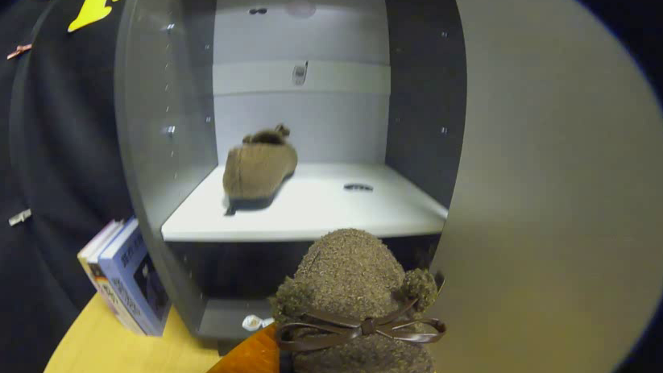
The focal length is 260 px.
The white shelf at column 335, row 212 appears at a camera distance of 30.5 centimeters.
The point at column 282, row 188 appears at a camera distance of 37.1 centimeters.
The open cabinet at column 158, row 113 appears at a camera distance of 23.9 centimeters.
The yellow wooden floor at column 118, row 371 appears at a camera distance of 23.4 centimeters.
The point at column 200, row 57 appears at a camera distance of 35.2 centimeters.
